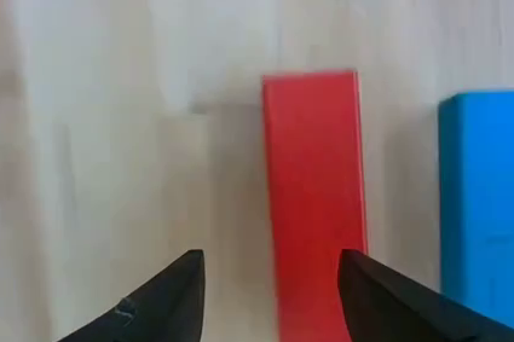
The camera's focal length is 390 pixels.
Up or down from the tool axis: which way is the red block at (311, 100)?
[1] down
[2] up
2
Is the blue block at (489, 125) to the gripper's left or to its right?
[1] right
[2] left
1
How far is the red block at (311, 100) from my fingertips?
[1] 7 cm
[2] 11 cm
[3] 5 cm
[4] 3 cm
3
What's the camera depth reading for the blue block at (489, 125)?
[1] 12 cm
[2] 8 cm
1
